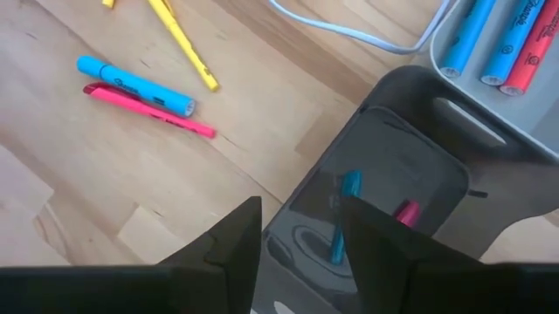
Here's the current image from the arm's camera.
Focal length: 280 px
- If you were moving the pink marker located at (103, 92) instead, would you move it left or right, as the camera sees it, to put it dead centre?
- right
- Starting at the light blue marker located at (470, 29) and applying the offset to the pink marker located at (103, 92) twice, on which side of the pink marker located at (103, 92) do you land, left or right?
- left
- Viewed upside down, would the pink marker located at (103, 92) look lower in the photo than the light blue marker located at (470, 29)?
- no
